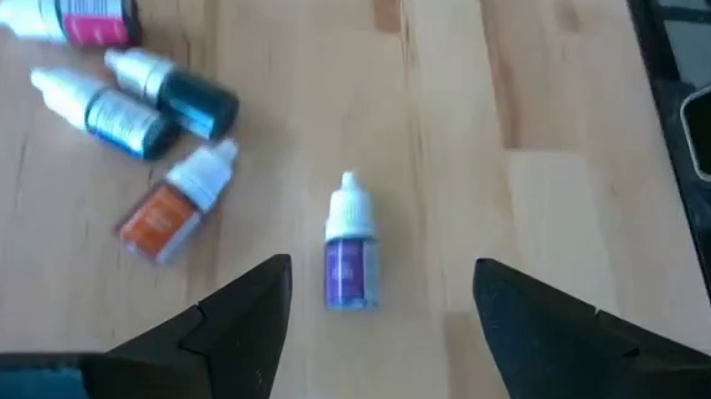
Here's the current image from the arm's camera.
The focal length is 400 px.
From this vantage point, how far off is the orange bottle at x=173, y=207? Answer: 12.9cm from the camera.
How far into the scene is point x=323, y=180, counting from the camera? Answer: Close to 16.1cm.
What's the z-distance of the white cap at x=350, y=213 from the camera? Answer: About 14.1cm from the camera.
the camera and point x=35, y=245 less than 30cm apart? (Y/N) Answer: Y
